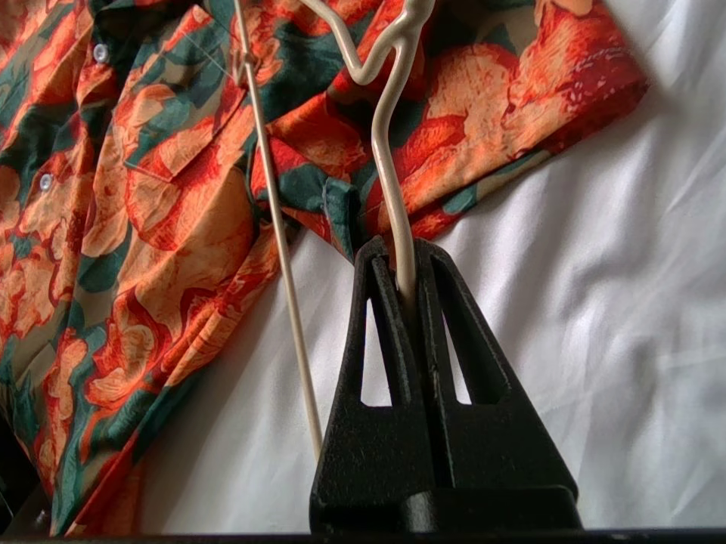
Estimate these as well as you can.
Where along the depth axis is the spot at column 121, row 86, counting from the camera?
351 mm.

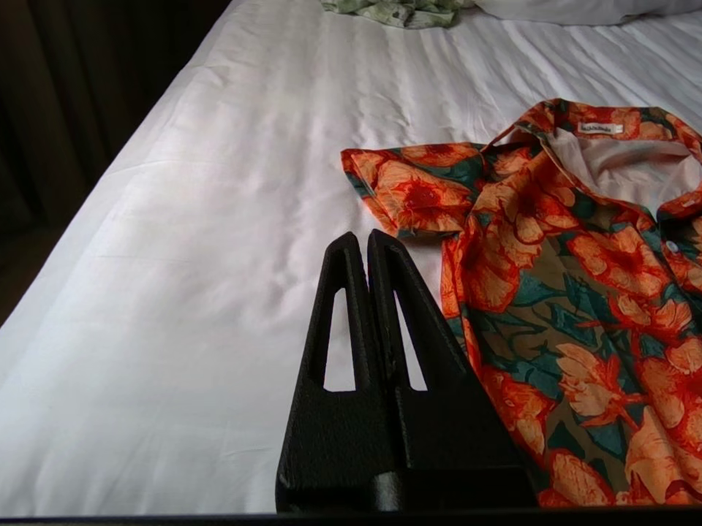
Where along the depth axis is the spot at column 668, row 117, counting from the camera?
641 mm.

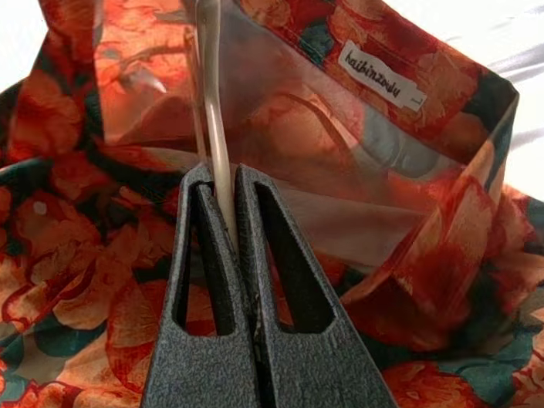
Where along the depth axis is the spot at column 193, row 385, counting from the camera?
75 mm.

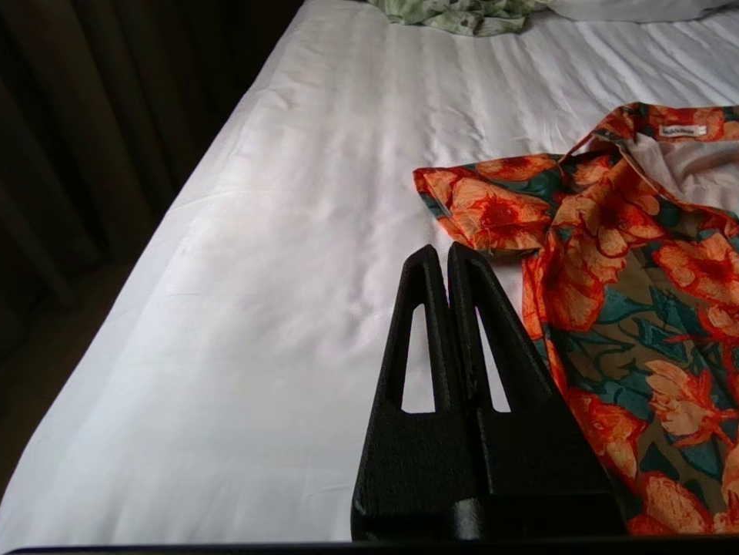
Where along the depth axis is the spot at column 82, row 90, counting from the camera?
1160 mm.

